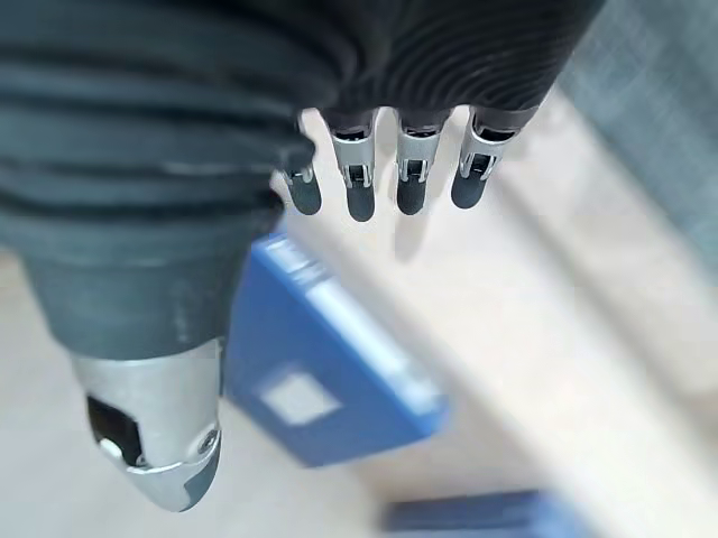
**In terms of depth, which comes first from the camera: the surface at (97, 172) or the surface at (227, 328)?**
the surface at (97, 172)

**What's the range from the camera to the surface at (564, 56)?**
around 6.9 cm

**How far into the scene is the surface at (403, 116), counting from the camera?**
around 11.3 cm

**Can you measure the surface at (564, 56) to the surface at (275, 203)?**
around 6.3 cm

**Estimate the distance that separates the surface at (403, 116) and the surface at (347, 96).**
around 4.3 cm

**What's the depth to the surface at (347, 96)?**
around 7.6 cm

